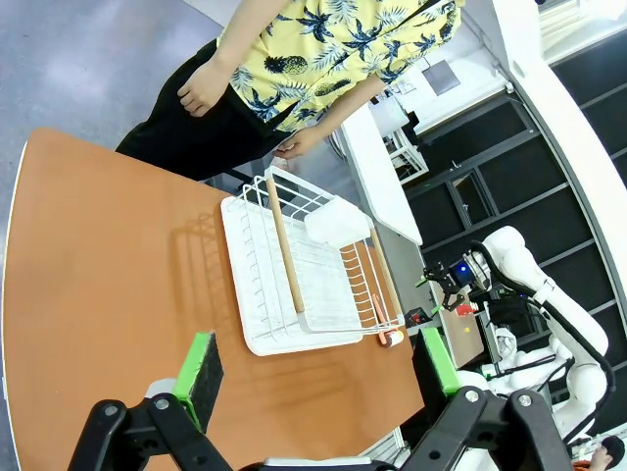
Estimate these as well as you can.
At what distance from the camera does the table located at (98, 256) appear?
0.423 metres
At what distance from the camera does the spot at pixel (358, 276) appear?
1.020 metres
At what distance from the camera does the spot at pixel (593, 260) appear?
2.872 metres
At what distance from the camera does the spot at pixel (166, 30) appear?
2.265 metres
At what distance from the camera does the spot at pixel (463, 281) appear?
0.944 metres
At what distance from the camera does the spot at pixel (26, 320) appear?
0.303 metres
